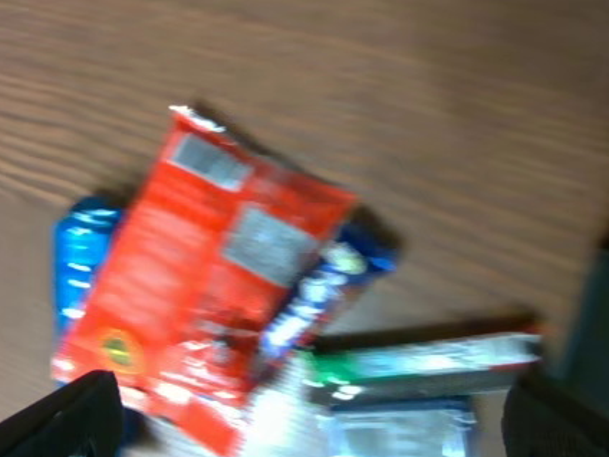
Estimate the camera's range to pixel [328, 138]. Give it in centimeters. 26.8 cm.
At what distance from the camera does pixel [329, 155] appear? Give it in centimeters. 26.9 cm.
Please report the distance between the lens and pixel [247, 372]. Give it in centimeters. 25.2 cm.
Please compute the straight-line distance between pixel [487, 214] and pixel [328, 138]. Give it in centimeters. 9.8 cm.
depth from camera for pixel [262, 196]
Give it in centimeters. 25.3 cm.
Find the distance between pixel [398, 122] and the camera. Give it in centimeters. 25.9 cm.
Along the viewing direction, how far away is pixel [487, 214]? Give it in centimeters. 25.2 cm.
